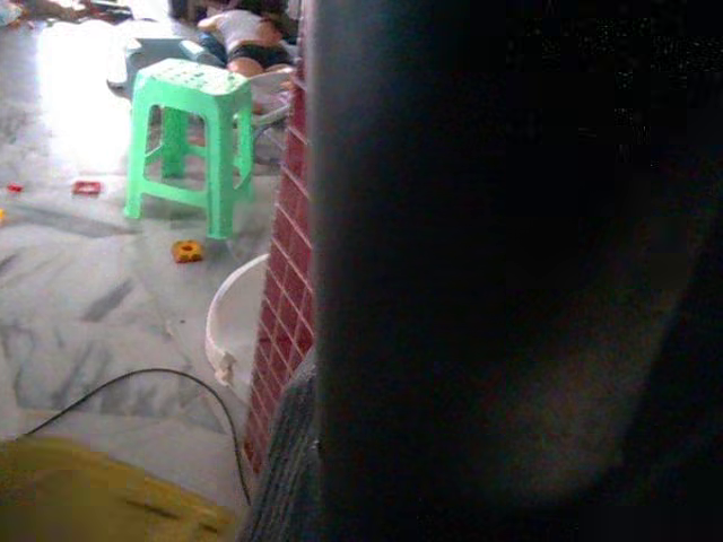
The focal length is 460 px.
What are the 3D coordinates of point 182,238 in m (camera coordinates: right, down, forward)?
(-0.494, -0.072, 1.257)

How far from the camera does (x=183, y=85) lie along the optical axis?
1087 millimetres

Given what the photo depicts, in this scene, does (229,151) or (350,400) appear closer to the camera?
(350,400)

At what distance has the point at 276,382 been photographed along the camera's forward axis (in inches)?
24.64

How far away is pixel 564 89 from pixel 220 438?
899mm

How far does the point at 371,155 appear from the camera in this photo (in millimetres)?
51

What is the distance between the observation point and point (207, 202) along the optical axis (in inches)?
48.48

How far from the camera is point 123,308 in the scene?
101.4cm

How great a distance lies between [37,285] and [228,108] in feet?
1.922

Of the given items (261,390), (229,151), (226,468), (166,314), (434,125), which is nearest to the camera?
(434,125)

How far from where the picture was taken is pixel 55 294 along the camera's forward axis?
1.002 m

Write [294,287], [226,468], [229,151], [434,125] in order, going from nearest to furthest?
1. [434,125]
2. [294,287]
3. [226,468]
4. [229,151]

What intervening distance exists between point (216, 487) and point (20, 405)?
37.2cm

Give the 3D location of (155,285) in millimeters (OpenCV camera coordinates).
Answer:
(-494, 47, 1093)

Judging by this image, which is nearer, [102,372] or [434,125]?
[434,125]

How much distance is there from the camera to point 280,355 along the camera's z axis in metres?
0.593

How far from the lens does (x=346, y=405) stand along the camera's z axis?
6.6 cm

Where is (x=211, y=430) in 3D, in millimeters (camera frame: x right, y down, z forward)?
(-277, 303, 841)

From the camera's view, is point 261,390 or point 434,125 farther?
point 261,390

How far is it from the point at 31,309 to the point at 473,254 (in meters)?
1.147

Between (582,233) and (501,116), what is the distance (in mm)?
17

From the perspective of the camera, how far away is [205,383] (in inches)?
36.01

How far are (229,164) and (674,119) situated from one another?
1.221 m
